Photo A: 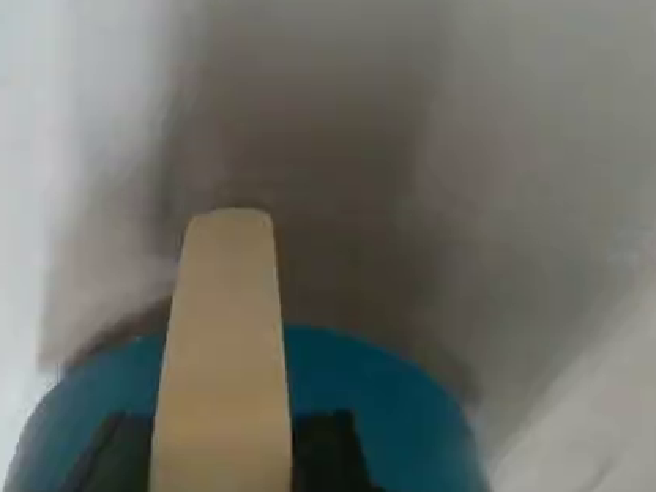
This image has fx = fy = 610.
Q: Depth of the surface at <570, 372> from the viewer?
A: 31.7 cm
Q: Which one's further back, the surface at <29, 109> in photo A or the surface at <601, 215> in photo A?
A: the surface at <601, 215> in photo A
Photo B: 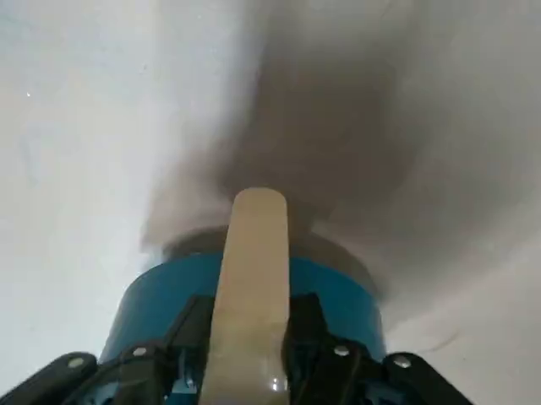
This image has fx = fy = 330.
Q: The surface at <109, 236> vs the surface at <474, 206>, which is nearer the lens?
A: the surface at <474, 206>
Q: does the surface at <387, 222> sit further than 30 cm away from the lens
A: no
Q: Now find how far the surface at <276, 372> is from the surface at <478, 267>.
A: 22.5 cm
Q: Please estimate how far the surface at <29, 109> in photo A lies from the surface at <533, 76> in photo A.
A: 18.1 cm
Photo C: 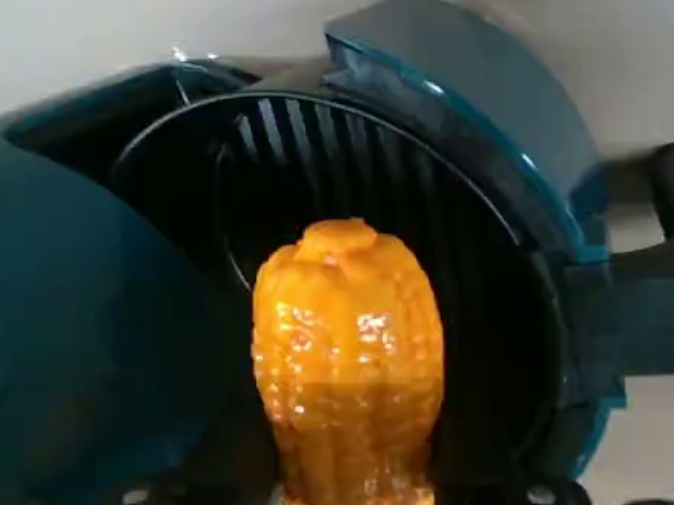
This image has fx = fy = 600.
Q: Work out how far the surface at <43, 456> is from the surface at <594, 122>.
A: 24.4 cm
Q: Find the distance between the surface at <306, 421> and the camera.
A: 12.3 cm
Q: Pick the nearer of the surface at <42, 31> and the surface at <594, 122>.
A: the surface at <594, 122>
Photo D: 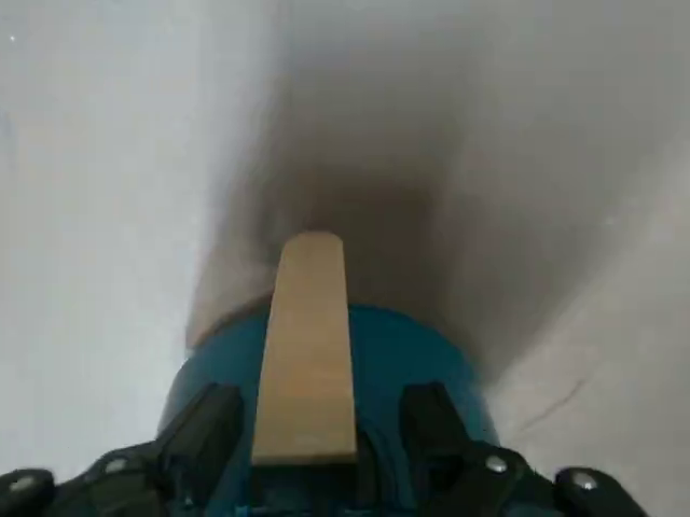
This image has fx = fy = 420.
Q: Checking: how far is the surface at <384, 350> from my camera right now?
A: 22.9 cm
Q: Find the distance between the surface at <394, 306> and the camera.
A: 27.6 cm
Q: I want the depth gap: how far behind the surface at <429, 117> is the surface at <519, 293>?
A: 6.9 cm
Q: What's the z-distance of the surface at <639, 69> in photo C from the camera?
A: 24.3 cm
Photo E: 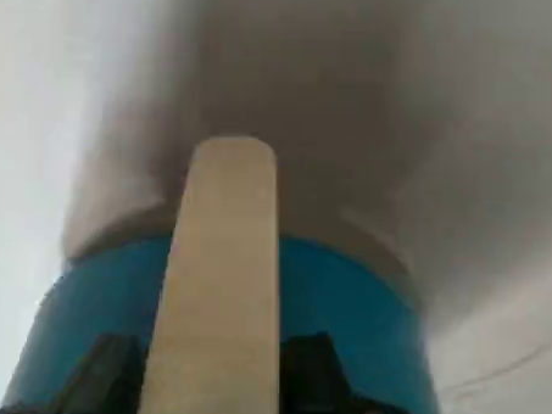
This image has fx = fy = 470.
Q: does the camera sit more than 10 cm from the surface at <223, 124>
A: yes
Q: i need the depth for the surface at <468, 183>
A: 22.3 cm
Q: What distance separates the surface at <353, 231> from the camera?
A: 24.5 cm
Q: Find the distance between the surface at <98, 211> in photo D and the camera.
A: 22.6 cm
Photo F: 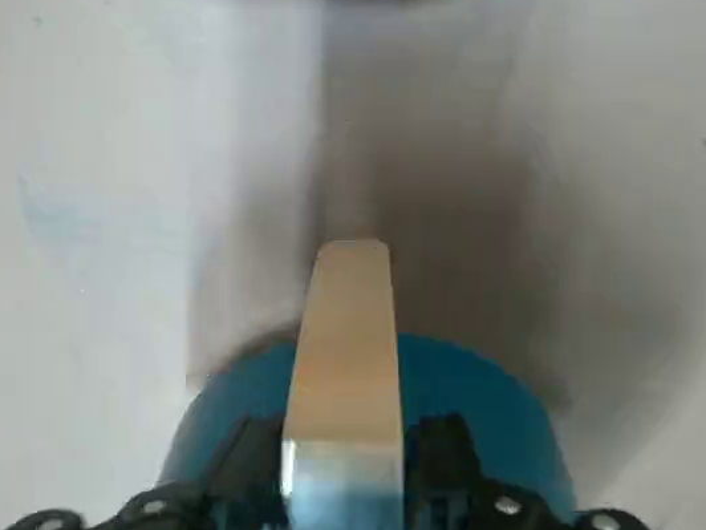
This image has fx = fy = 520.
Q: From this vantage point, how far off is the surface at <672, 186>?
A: 22.7 cm
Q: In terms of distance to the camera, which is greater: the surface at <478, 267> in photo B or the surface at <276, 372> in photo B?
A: the surface at <478, 267> in photo B
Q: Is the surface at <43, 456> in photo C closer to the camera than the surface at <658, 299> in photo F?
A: yes
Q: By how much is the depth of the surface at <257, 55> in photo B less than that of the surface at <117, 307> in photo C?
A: 2.6 cm
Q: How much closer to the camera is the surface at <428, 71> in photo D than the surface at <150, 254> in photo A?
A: 5.5 cm
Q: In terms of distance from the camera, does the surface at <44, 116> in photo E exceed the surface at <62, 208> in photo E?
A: no
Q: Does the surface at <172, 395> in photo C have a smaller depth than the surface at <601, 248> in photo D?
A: yes
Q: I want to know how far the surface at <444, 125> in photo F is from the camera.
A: 21.7 cm
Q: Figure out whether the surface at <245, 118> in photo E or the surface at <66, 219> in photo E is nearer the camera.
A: the surface at <245, 118> in photo E
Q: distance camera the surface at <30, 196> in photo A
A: 22.6 cm
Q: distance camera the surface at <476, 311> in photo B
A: 30.3 cm
